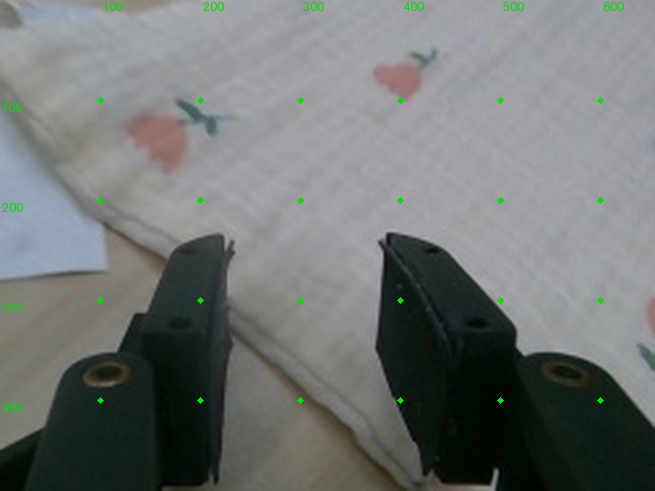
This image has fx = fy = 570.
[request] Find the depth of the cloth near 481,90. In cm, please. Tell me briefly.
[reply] Close to 19.1 cm.
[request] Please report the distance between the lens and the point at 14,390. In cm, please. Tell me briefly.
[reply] Somewhere near 10.3 cm.
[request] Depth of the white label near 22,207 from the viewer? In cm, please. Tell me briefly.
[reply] Approximately 12.3 cm.
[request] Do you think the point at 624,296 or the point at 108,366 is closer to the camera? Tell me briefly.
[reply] The point at 108,366 is nearer.
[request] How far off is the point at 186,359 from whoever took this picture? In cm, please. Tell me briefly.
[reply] Depth: 6.9 cm.
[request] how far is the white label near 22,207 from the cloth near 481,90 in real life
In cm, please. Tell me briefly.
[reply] Close to 14.4 cm.
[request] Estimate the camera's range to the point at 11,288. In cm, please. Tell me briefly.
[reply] The point at 11,288 sits about 11.3 cm away.
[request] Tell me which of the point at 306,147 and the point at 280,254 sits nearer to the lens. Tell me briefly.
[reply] That's the point at 280,254.
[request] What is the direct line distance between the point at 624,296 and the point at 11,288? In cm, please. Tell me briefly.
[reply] Estimated: 15.2 cm.
